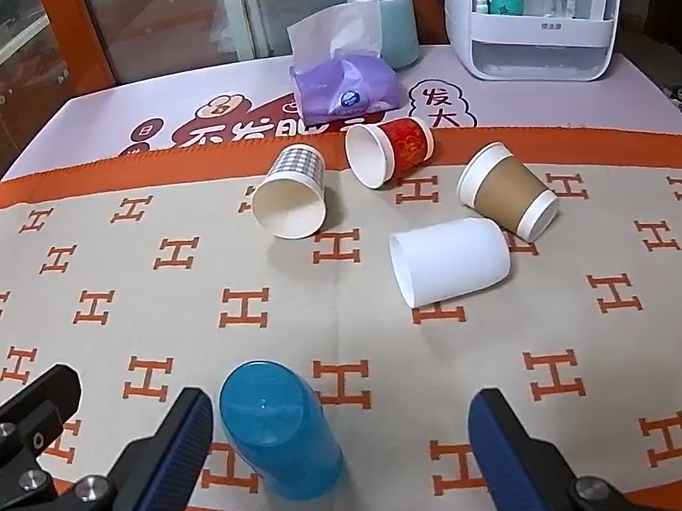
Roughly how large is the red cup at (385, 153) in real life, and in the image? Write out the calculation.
Actual size ≈ 9.7 cm
Endpoints: (348, 159), (433, 146)
Size in the image = √((433 − 348)² + (159 − 146)²) = 86 px
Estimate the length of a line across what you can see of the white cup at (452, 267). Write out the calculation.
Actual size ≈ 6.2 cm
Endpoints: (440, 224), (461, 295)
Size in the image = √((461 − 440)² + (295 − 224)²) = 74 px
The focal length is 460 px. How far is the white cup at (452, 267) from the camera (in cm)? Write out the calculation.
Distance = focal length × actual size / size in the image = 460 × 6.2 / 74 = 38.5 cm
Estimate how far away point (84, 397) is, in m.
0.377
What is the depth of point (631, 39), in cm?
242.8
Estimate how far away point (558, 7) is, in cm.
55.7
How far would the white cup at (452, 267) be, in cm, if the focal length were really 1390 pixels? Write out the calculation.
Distance = focal length × actual size / size in the image = 1390 × 6.2 / 74 = 116.5 cm
